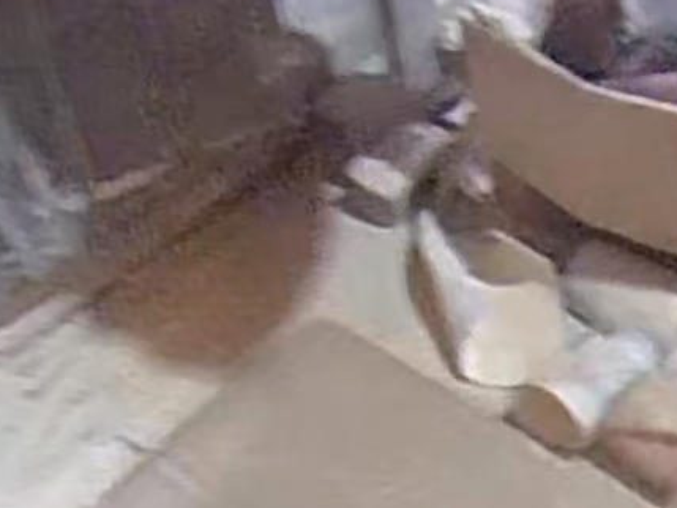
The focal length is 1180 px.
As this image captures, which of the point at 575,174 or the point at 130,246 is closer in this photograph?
the point at 575,174

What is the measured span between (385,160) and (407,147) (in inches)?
1.49

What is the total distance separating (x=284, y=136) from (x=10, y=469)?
26.0cm

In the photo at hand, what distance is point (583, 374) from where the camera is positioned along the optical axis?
0.646 meters

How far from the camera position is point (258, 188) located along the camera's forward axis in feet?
2.631

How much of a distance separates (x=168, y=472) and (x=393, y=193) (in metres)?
0.237

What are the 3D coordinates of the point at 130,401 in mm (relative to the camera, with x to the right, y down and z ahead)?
(-120, 86, 719)

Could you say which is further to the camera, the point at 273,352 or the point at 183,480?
the point at 273,352

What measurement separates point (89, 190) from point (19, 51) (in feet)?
0.390

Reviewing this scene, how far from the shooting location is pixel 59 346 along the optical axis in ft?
2.438

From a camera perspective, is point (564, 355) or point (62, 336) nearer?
point (564, 355)

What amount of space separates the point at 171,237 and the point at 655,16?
1.109 ft

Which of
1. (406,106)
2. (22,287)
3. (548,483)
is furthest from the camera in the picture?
(406,106)

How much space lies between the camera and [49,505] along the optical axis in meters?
0.682

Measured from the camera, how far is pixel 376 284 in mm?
783

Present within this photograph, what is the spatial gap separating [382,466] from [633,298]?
0.569ft

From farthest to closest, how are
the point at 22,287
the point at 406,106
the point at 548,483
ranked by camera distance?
the point at 406,106
the point at 22,287
the point at 548,483

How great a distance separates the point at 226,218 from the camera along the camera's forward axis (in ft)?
2.632

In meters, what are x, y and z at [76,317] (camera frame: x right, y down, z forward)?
(-0.159, 0.038, 0.755)

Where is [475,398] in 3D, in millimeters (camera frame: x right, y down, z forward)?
(80, 84, 684)

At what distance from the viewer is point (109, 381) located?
72.8 centimetres

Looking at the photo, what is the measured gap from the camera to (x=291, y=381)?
698 millimetres

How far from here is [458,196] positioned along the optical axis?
80.3 cm
